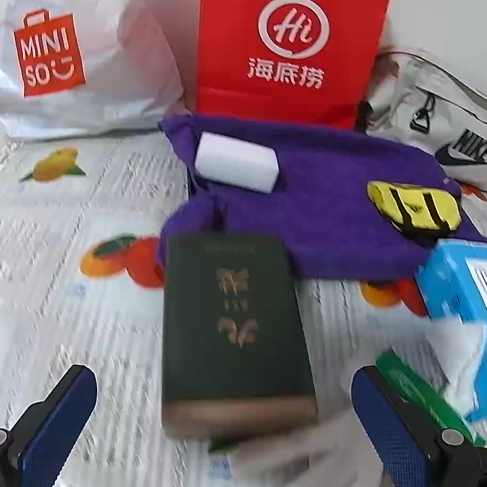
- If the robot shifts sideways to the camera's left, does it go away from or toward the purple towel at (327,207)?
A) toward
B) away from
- B)
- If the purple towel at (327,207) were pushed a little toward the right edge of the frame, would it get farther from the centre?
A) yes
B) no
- A)
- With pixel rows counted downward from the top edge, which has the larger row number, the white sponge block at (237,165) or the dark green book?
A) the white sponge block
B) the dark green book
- B)
